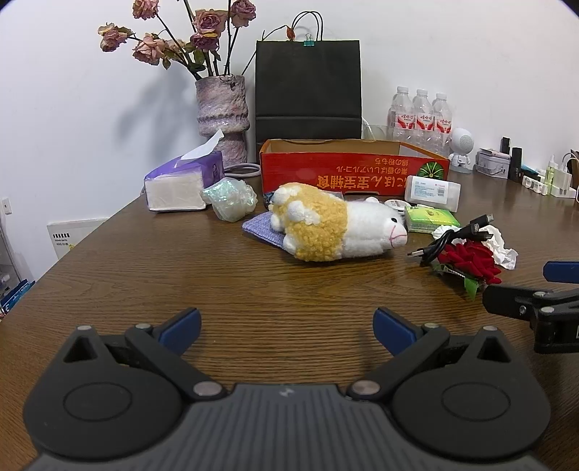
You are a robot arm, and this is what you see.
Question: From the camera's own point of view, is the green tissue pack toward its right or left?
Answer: Right

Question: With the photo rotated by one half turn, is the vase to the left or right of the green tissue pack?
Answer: Right

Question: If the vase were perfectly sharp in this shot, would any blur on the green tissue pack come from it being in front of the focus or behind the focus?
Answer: In front of the focus

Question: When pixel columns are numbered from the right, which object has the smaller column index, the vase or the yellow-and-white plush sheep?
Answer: The yellow-and-white plush sheep

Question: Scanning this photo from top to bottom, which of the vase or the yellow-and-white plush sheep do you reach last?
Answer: The yellow-and-white plush sheep

